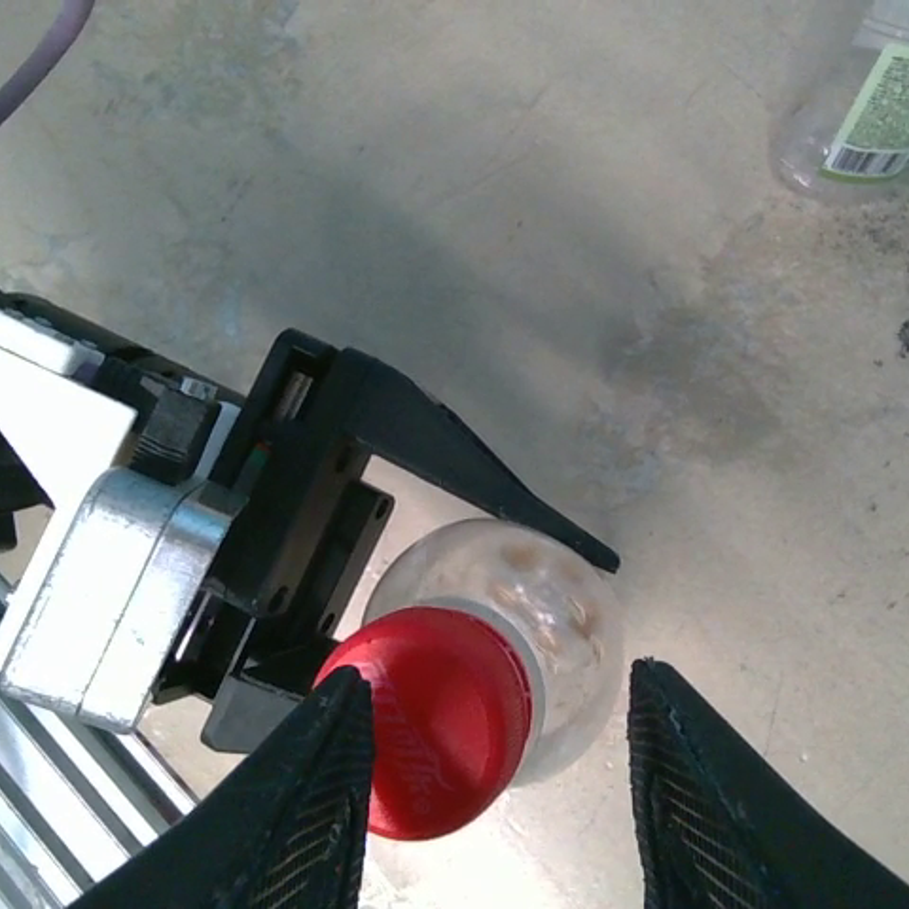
Suppose the lens is sharp at the distance of the green-labelled bottle at (902, 93). Is the red cap at (438, 731) blurry from being behind the focus or in front of the focus? -> In front of the focus
If a printed copy of the photo were rotated by 180 degrees twice, where would the green-labelled bottle at (902, 93) be, right or left? -> Right
Ignoring the half of the frame that the green-labelled bottle at (902, 93) is missing from, which half remains to look at, left or right? -> Right
If the green-labelled bottle at (902, 93) and the red cap at (438, 731) were towed in a line straight toward the camera, would the green-labelled bottle at (902, 93) be in front? -> No
